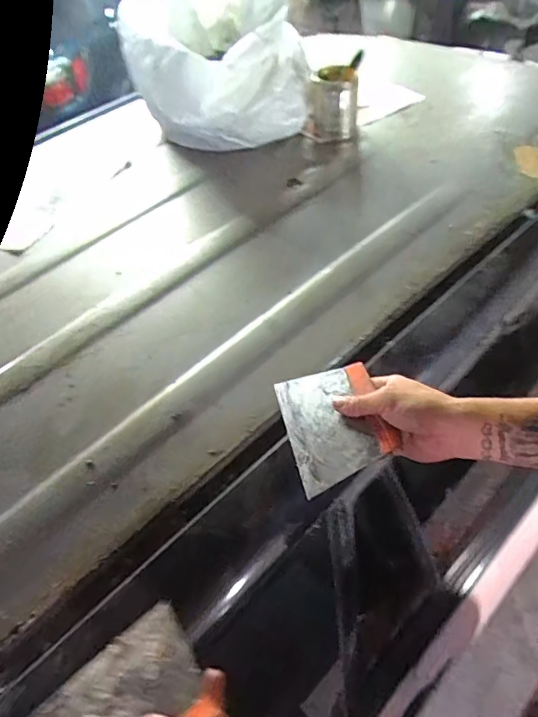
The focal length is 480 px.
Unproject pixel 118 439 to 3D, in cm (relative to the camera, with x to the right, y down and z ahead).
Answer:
(-18.5, 10.1, 59.9)

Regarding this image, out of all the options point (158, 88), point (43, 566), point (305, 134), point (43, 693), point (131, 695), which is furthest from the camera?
point (305, 134)

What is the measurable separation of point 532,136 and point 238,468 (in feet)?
3.08

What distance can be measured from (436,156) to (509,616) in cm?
185.4

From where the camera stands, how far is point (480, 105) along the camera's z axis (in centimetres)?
105.6

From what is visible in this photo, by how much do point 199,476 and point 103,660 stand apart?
0.21 meters

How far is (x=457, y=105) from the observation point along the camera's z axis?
1086 millimetres

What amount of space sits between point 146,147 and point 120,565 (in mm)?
867

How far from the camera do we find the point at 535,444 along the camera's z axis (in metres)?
0.39

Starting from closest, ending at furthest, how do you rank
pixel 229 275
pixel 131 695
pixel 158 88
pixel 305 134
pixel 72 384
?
pixel 131 695
pixel 72 384
pixel 229 275
pixel 158 88
pixel 305 134

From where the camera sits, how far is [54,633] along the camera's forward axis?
0.50 metres

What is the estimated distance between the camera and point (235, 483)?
1.889 feet

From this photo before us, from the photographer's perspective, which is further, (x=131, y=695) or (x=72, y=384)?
(x=72, y=384)

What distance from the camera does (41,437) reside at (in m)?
0.61

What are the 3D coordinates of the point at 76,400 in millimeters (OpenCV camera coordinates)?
(-252, 55, 638)

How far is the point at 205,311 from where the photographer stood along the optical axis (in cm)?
71.9

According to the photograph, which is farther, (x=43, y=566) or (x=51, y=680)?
(x=43, y=566)

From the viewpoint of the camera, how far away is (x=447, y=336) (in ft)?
2.30

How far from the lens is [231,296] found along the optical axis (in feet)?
2.42

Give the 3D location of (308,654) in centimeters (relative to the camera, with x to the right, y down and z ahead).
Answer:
(9.3, 68.2, 109.8)

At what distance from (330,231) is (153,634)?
2.052 ft

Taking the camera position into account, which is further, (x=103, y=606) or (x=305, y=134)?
(x=305, y=134)

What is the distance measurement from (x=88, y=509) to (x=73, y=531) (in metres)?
0.03
